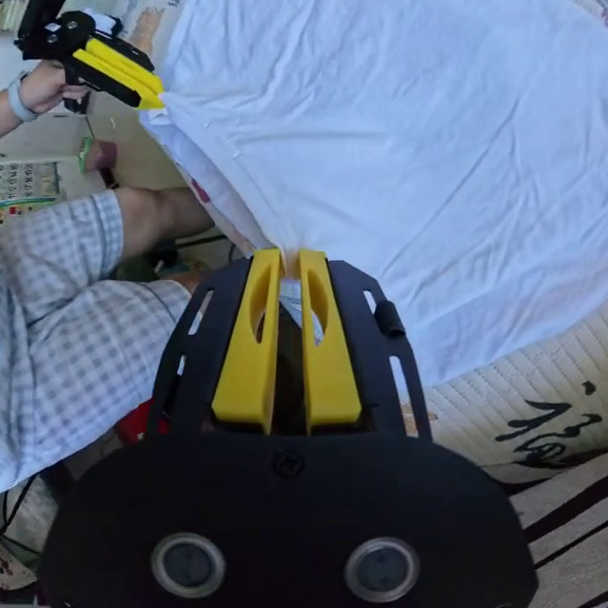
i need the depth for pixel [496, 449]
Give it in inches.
7.8
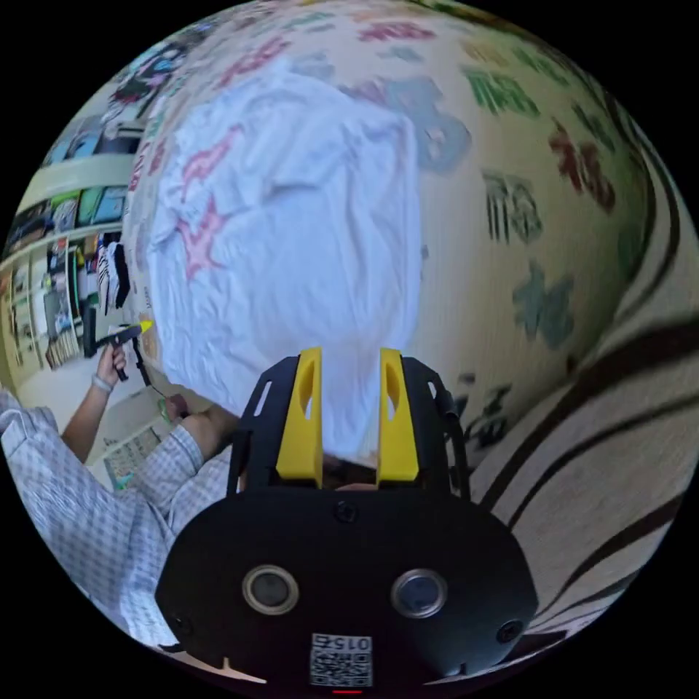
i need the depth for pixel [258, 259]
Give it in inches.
7.7
